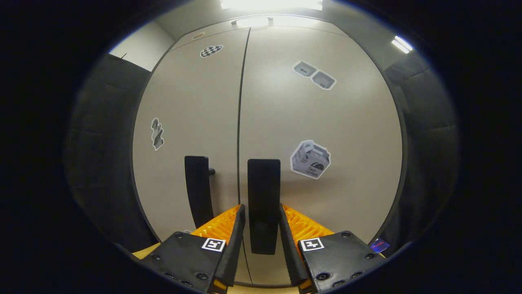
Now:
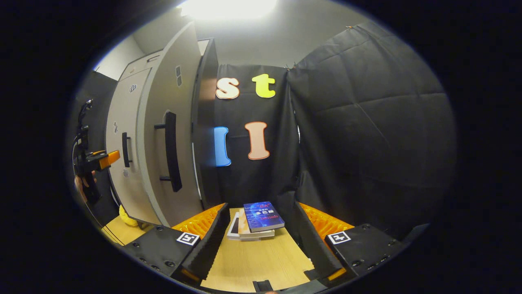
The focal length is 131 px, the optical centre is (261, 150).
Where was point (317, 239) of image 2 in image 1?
on the gripper
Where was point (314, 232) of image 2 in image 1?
on the gripper
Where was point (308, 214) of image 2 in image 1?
on the gripper
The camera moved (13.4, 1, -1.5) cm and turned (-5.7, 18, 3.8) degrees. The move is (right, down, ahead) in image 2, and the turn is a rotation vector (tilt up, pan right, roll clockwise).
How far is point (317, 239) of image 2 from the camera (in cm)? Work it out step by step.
In image 1: it moves with the camera, so can't triangulate
Estimated depth ≈ 6.3 cm
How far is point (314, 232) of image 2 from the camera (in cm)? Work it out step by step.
In image 1: it moves with the camera, so can't triangulate
Estimated depth ≈ 7.5 cm
